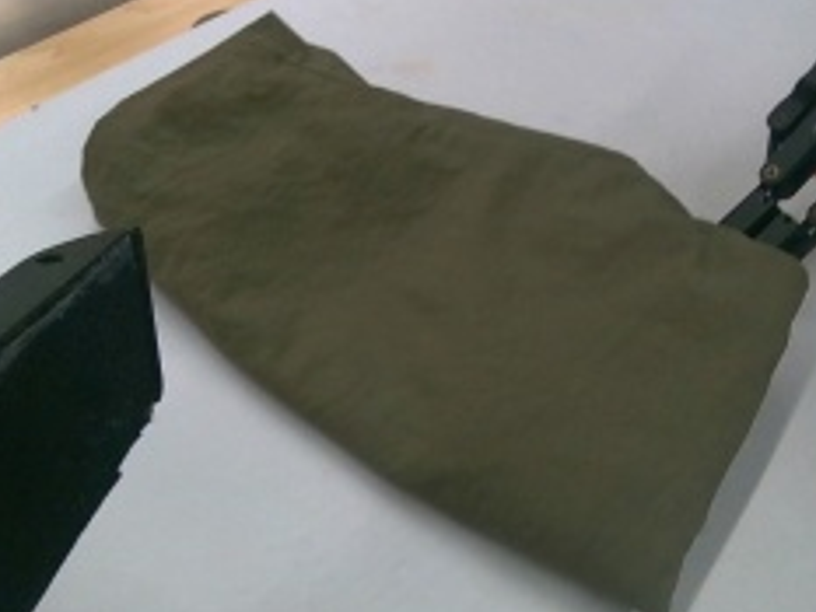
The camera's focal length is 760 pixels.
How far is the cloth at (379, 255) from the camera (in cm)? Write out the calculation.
True size ≈ 26.9 cm
Edges: (106, 115), (742, 441)
Size in the image = √((742 − 106)² + (441 − 115)²) = 715 px
Distance from the camera = focal length × true size ÷ size in the image = 760 × 26.9 ÷ 715 = 28.6 cm
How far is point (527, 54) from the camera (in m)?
0.451
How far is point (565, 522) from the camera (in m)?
0.217
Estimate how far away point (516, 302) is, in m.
0.271
